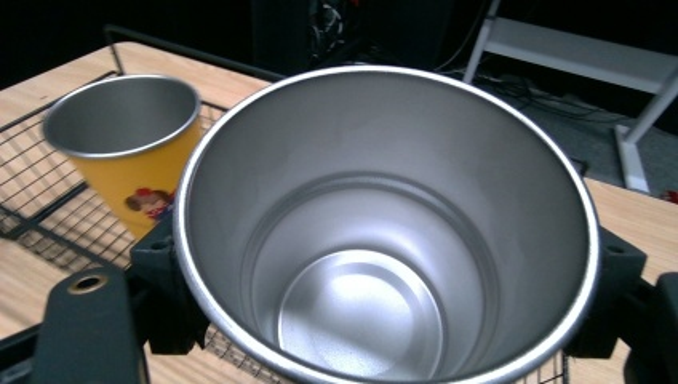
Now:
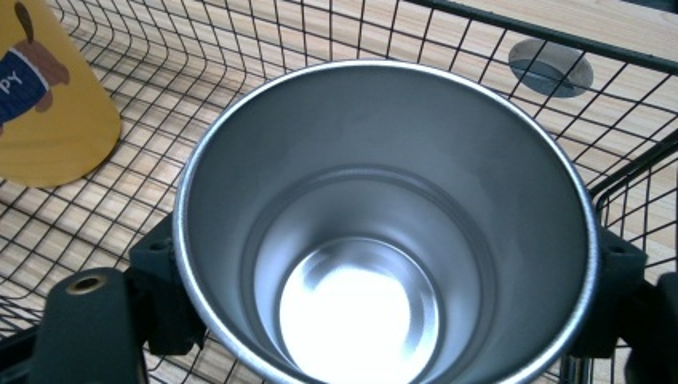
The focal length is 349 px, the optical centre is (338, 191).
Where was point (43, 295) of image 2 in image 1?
hidden
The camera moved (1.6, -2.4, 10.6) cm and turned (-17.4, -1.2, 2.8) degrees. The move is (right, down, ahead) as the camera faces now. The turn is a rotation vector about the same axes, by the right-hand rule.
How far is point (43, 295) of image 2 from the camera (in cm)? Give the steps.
In image 1: hidden, so can't triangulate
Depth ≈ 14.4 cm
